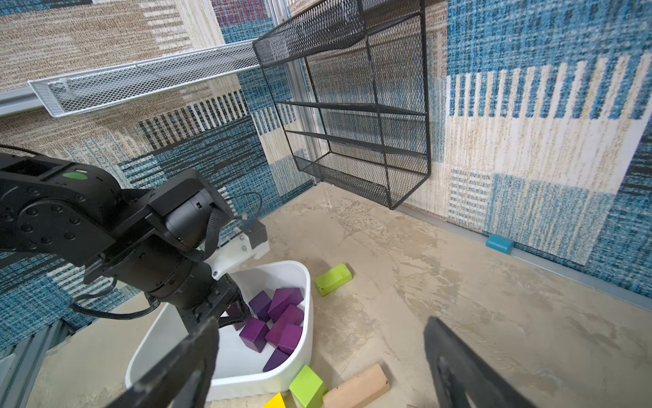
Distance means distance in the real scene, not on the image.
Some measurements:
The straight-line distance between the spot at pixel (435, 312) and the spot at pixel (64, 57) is 75 centimeters.
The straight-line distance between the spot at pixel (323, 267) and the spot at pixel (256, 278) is 12 centimeters.
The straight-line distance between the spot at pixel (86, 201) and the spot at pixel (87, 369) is 39 centimeters.
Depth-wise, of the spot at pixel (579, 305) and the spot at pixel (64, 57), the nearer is the spot at pixel (579, 305).
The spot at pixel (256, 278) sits 40 centimeters from the camera.
